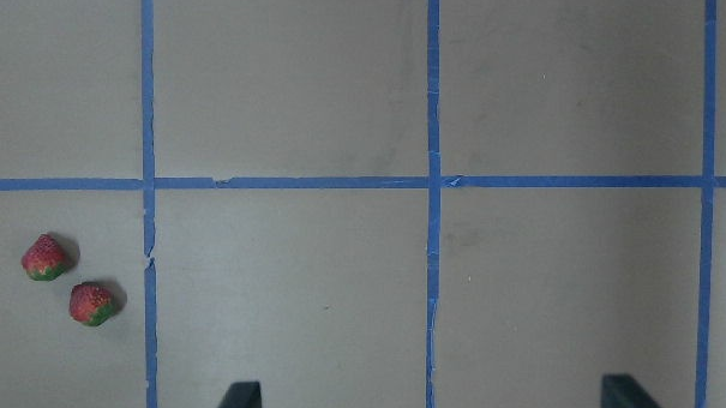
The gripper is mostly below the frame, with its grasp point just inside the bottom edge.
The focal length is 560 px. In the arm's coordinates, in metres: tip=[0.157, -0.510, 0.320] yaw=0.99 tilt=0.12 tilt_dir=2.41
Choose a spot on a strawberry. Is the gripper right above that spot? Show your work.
Strawberry: pixel (43, 261)
Going straight down, the gripper lands at: (398, 264)
Offset right in the image ~ -0.288 m
Offset up in the image ~ 0.013 m
Image right, in the arm's axes = (cos(yaw), sin(yaw)) = (cos(0.99), sin(0.99)) = (0.549, 0.836)
Image up, in the arm's axes = (-sin(yaw), cos(yaw)) = (-0.836, 0.549)
Move = offset right * image right + offset up * image up = -0.288 * (0.549, 0.836) + 0.013 * (-0.836, 0.549) = (-0.169, -0.234) m
New position = tip + move = (0.157, -0.510) + (-0.169, -0.234) = (-0.012, -0.744) m
Distance to move = sqrt((-0.169)**2 + (-0.234)**2) = 0.289 m
Lined up (within 0.02 m)? 0.289 >= 0.02, so no
